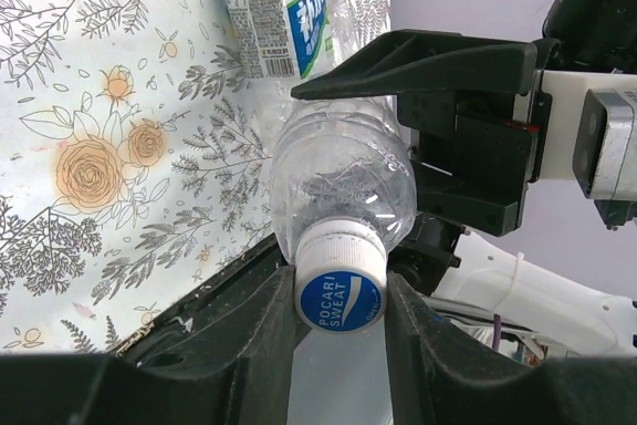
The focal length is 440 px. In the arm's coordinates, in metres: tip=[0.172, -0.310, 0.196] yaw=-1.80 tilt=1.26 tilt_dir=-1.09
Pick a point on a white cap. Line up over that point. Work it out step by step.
White cap: at (340, 282)
Where the gripper would land: (27, 235)
Error right in the image ~ -0.016 m (measured in the arm's xy plane; from this camera angle, the point appears right of the landing spot)
Error up in the image ~ 0.006 m (measured in the arm's xy plane; from this camera angle, the point appears below the landing spot)
Image right, in the arm's axes = (cos(yaw), sin(yaw)) = (cos(-1.80), sin(-1.80)) = (-0.227, -0.974)
Image up, in the arm's axes = (-sin(yaw), cos(yaw)) = (0.974, -0.227)
Move = error right * image right + error up * image up = -0.016 * (-0.227, -0.974) + 0.006 * (0.974, -0.227) = (0.009, 0.014) m
New position = tip + move = (0.172, -0.310) + (0.009, 0.014) = (0.181, -0.296) m
Distance to move = sqrt(0.009**2 + 0.014**2) = 0.017 m
Already lined up (within 0.02 m)? 0.017 < 0.02, so yes
